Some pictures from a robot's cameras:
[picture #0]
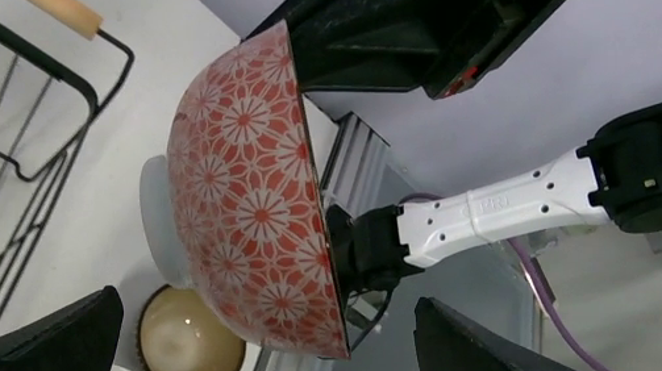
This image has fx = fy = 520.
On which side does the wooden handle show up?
left
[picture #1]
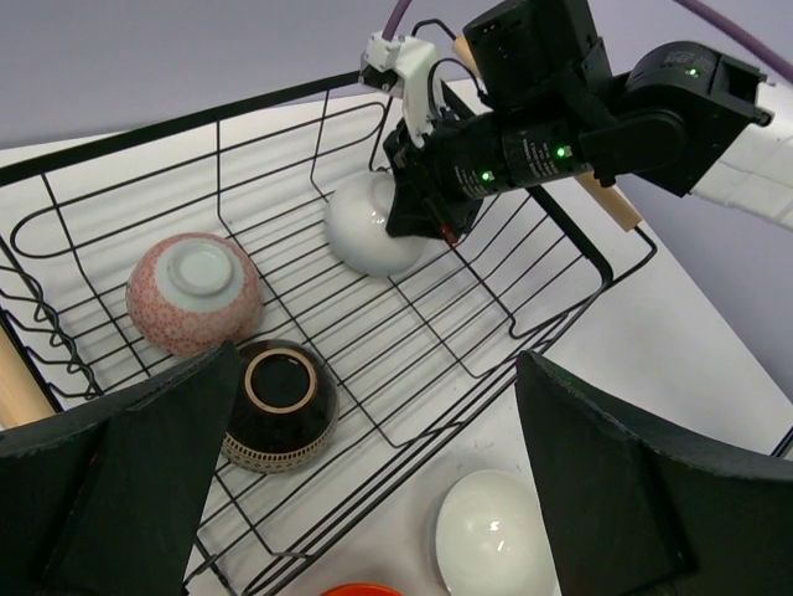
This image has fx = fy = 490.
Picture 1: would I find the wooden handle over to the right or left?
right
